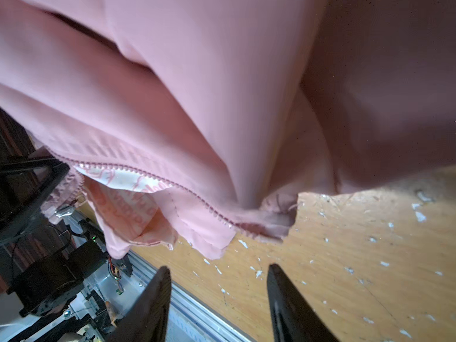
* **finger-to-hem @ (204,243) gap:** 8 centimetres.
